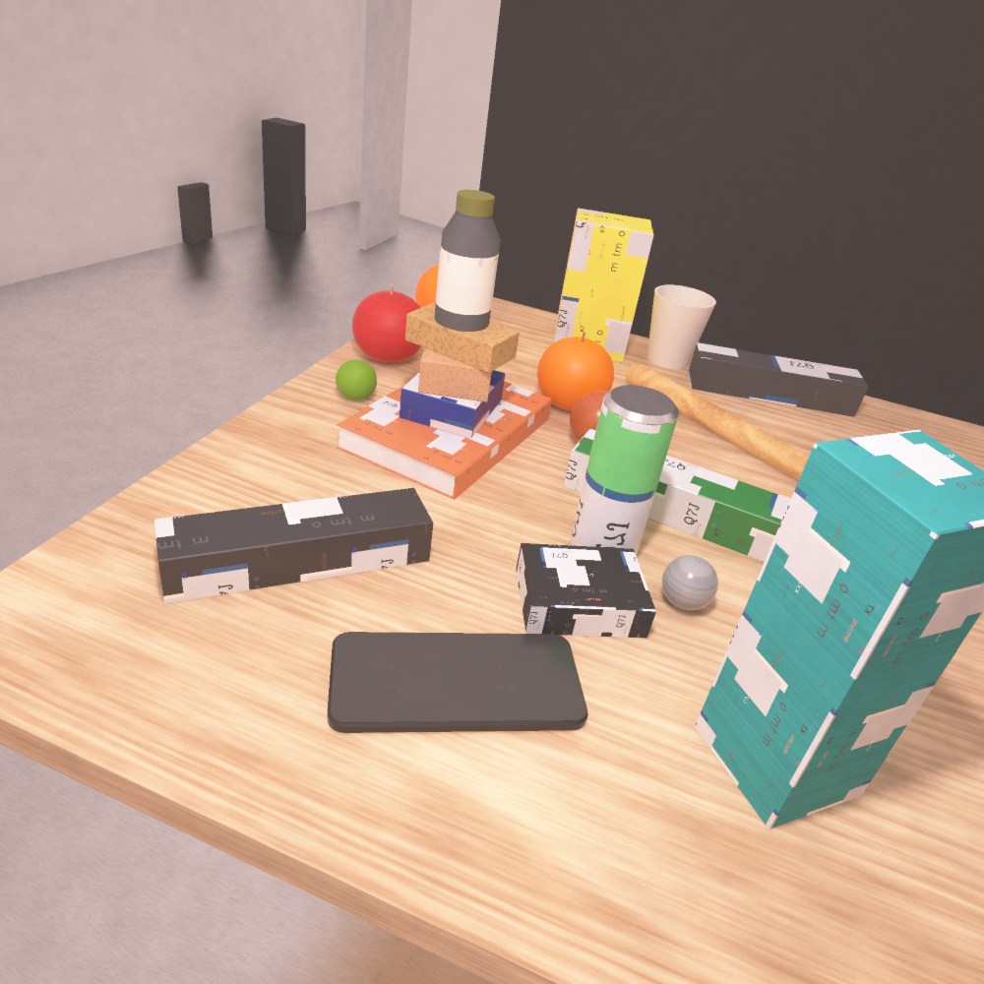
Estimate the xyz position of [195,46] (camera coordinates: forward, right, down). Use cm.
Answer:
(283.7, -109.1, -163.7)

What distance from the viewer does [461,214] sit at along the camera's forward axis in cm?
61.1

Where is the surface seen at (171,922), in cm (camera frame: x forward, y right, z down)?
(101.0, -41.9, 56.3)

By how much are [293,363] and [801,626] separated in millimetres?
2175

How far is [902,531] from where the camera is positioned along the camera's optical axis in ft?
1.054

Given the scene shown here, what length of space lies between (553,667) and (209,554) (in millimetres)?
231

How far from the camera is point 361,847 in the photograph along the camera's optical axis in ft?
1.260

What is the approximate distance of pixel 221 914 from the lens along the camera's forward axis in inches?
40.39

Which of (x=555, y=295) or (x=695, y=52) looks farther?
(x=555, y=295)

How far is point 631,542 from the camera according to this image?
577mm

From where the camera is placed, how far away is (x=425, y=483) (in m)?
0.651

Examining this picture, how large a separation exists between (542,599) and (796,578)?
179 millimetres

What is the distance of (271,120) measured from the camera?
3153 mm

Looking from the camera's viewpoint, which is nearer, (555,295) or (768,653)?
(768,653)

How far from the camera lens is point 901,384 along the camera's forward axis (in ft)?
3.455

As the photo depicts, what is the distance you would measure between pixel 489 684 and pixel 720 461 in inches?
15.33

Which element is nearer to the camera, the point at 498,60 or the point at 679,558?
the point at 679,558
